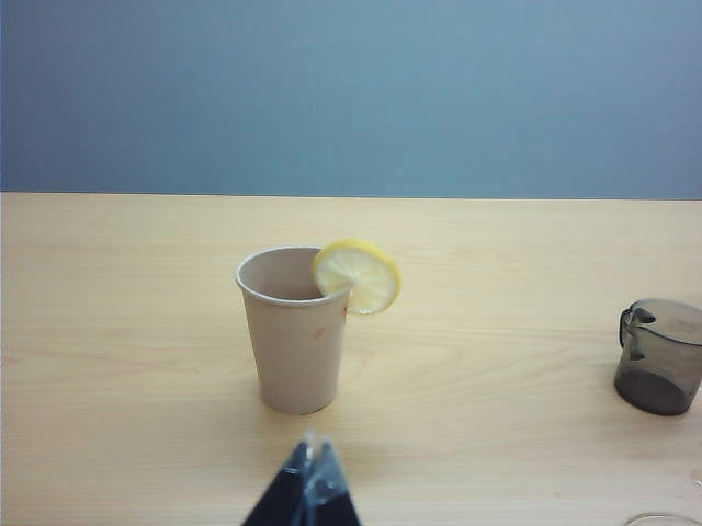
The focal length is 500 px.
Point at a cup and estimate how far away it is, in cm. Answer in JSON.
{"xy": [296, 323], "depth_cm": 28.7}
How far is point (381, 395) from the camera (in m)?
0.351
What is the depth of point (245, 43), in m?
0.629
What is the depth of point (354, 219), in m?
0.648
